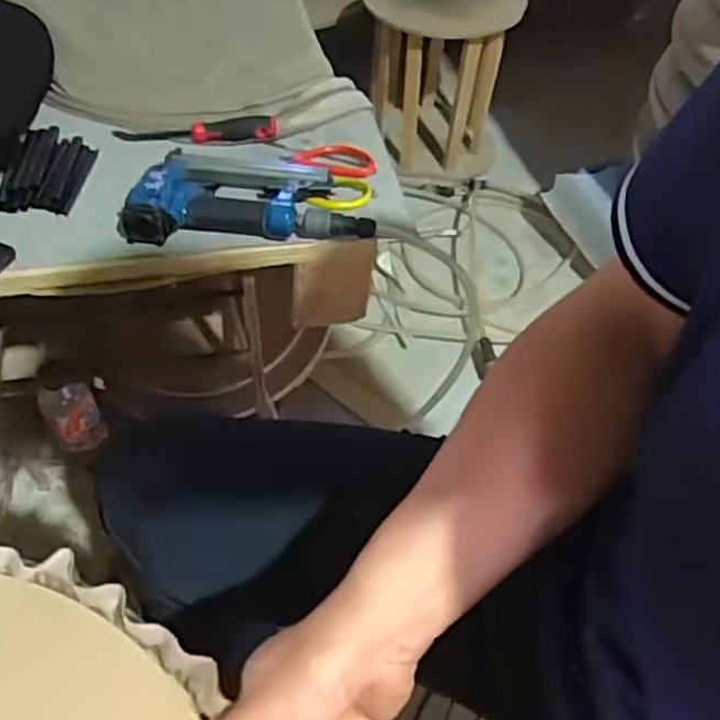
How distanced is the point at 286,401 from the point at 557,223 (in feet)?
2.23

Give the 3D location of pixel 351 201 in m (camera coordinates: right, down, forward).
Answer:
(-0.009, -0.180, 0.807)

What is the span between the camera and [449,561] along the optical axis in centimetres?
41.9

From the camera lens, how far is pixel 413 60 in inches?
57.48

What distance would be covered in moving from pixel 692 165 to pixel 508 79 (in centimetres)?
143.9

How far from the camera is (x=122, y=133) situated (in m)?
0.86

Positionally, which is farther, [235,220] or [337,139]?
[337,139]

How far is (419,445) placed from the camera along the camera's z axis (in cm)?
60.1

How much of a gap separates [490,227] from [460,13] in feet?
1.37

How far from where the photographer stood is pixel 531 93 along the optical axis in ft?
5.61

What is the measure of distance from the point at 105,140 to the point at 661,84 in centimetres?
79.6

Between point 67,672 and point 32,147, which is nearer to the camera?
point 67,672

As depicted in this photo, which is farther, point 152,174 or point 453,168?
point 453,168

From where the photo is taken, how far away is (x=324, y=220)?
733 millimetres

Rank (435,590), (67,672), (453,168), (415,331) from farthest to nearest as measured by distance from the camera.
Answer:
(453,168) → (415,331) → (67,672) → (435,590)

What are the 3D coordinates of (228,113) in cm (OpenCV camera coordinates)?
(-16.2, -30.6, 87.1)

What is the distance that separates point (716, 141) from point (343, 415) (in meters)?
0.89

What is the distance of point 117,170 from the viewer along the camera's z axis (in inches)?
32.41

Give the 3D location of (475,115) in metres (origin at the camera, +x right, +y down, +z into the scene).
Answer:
(0.245, -0.518, 1.503)

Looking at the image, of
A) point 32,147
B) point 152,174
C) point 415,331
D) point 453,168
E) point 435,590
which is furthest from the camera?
point 453,168

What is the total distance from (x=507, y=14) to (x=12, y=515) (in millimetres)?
1157

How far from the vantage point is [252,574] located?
0.55 m

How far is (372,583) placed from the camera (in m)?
0.41
